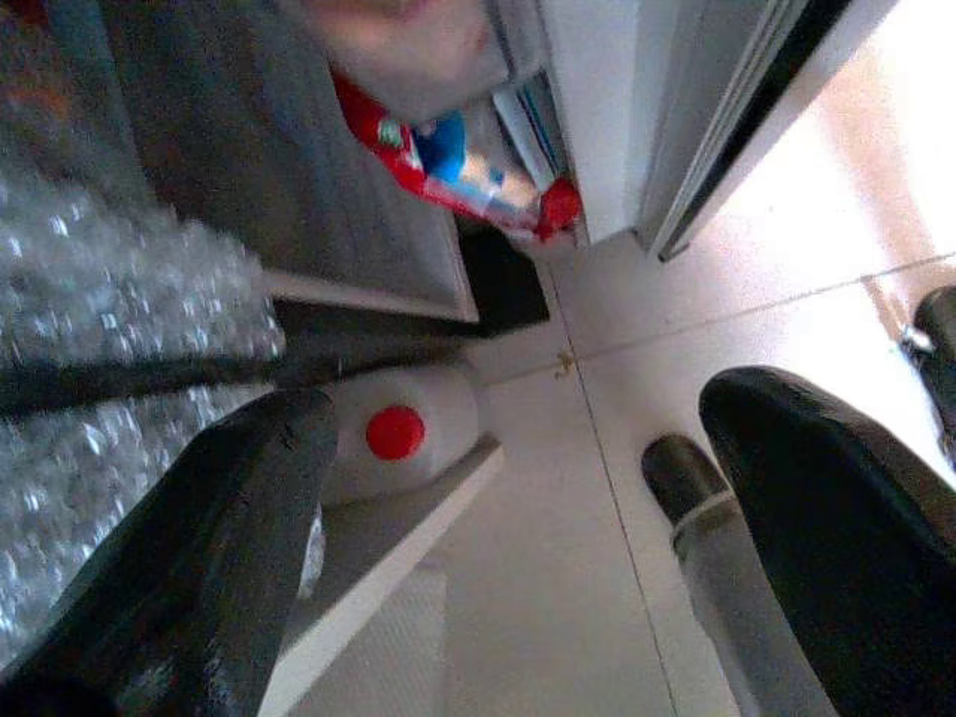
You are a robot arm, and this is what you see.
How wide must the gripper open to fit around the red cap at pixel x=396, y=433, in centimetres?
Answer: about 5 cm
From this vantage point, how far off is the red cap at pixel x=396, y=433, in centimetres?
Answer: about 50 cm
